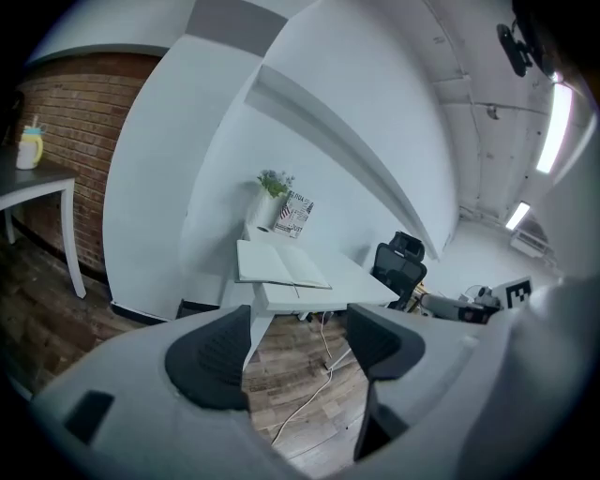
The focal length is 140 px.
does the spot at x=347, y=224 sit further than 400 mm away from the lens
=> yes
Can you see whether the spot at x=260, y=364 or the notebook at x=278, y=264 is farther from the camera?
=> the spot at x=260, y=364
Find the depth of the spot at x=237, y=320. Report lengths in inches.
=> 2.6 in
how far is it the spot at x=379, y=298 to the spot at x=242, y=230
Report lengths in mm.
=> 782 mm
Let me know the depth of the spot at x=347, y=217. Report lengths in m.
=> 1.075 m
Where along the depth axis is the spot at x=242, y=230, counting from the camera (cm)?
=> 77.7 cm
